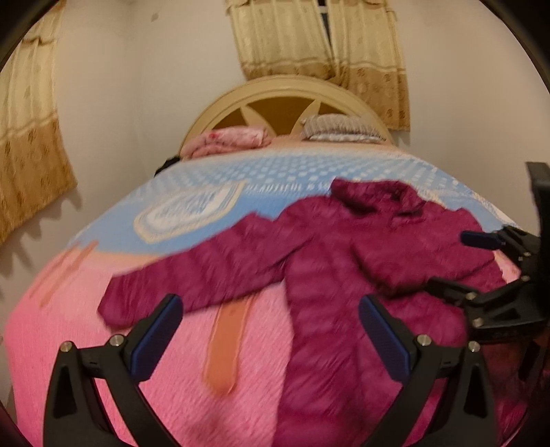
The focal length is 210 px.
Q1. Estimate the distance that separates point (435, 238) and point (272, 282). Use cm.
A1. 30.7 centimeters

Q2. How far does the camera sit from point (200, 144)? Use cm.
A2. 116.5 centimeters

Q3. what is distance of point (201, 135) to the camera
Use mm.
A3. 1156 millimeters

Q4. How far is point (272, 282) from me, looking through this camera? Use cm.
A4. 28.7 centimeters

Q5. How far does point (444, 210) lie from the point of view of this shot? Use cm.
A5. 37.7 centimeters

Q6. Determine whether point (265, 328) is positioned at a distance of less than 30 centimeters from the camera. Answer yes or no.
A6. Yes

